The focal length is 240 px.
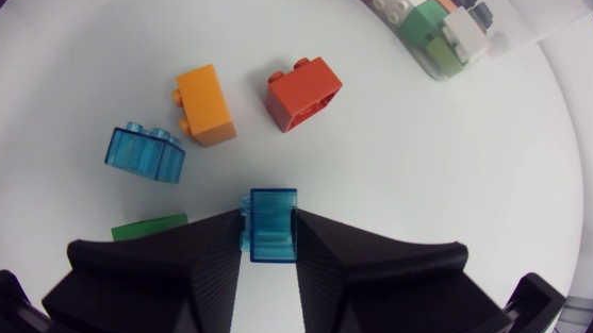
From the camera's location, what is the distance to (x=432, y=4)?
0.411ft

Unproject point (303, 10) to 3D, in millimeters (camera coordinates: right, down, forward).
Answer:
(8, -112, 148)

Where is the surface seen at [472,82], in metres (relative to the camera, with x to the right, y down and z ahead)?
(0.164, -0.072, 0.170)

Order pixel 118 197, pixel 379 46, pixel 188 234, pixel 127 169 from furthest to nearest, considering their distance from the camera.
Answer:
pixel 379 46
pixel 118 197
pixel 127 169
pixel 188 234

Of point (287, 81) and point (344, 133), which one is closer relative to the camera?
point (287, 81)

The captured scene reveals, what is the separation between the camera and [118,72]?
0.400ft

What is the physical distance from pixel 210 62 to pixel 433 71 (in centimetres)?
16.0

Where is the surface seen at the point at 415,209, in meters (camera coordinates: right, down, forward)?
(0.079, 0.029, 0.144)

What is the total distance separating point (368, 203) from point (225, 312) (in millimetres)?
100

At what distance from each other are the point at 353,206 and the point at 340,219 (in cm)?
1.1

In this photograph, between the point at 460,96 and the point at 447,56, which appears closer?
the point at 447,56

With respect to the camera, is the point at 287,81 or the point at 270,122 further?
the point at 270,122

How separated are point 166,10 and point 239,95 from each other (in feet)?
0.31

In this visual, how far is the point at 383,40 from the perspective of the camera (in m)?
0.16

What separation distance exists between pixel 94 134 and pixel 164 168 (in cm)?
7.4

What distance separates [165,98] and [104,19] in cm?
10.9

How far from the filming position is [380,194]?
0.463ft

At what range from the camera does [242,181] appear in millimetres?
129

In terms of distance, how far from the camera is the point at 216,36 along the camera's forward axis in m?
0.14

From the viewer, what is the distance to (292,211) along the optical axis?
3.93 inches

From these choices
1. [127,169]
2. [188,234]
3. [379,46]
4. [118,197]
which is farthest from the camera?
[379,46]

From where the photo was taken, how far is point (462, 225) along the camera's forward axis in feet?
0.49

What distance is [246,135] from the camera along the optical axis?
0.433ft
